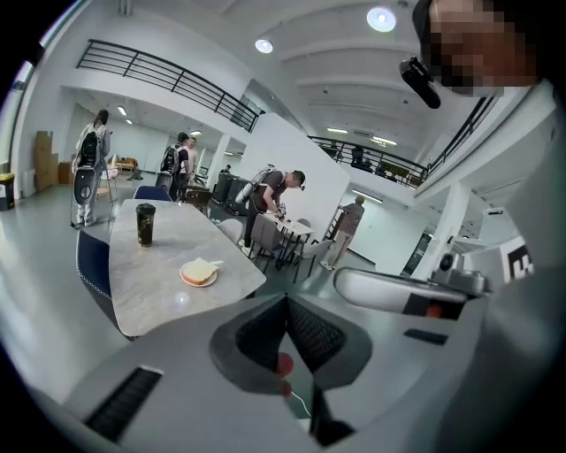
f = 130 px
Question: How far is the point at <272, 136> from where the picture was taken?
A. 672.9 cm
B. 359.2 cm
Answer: B. 359.2 cm

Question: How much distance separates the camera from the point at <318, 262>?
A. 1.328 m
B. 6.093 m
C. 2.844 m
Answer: C. 2.844 m

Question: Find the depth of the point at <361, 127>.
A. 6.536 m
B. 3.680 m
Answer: B. 3.680 m

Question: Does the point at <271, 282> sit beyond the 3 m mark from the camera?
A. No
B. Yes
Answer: A. No

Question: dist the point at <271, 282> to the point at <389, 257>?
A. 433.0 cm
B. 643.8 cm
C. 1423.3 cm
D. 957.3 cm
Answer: A. 433.0 cm

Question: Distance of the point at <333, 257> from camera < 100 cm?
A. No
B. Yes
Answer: A. No

